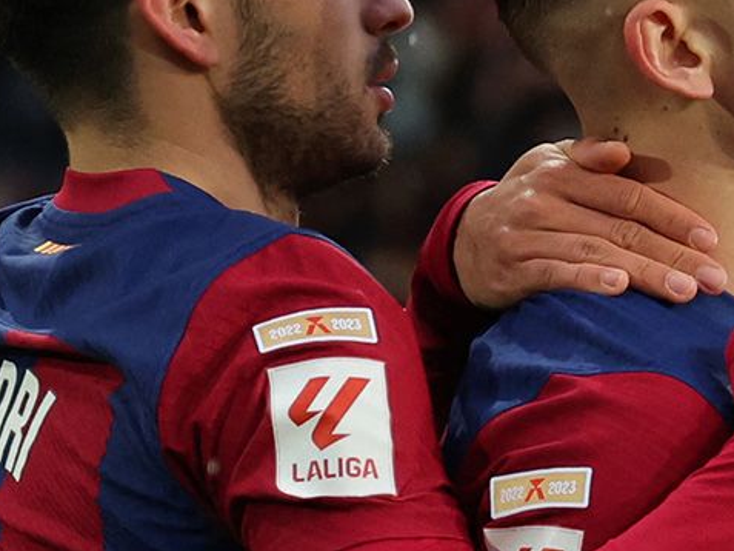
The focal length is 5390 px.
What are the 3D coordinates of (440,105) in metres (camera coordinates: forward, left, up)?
(21.45, -0.29, 0.68)

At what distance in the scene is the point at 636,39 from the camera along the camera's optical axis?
17.6 feet

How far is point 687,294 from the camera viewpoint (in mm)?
5207

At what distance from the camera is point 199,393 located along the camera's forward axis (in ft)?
16.7

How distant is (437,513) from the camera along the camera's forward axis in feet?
16.4

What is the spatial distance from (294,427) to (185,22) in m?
0.71

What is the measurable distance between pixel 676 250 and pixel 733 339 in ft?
0.92

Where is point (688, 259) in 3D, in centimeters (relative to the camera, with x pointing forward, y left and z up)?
(528, -32, 2)

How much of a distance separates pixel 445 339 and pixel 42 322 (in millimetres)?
668

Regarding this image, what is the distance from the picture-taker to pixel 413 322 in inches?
237

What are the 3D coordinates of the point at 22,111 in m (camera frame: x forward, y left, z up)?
(22.10, 1.41, 0.67)

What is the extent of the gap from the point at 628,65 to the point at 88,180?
0.59m

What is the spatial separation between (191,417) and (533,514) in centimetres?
34

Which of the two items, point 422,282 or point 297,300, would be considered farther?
point 422,282

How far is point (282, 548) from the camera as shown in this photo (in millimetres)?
4941

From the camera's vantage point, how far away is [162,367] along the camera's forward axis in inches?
202

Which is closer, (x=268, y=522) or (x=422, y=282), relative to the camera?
(x=268, y=522)

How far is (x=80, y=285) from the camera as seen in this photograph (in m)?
5.43

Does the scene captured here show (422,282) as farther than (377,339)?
Yes

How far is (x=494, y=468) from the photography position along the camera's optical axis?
5153mm

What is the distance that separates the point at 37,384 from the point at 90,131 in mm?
341
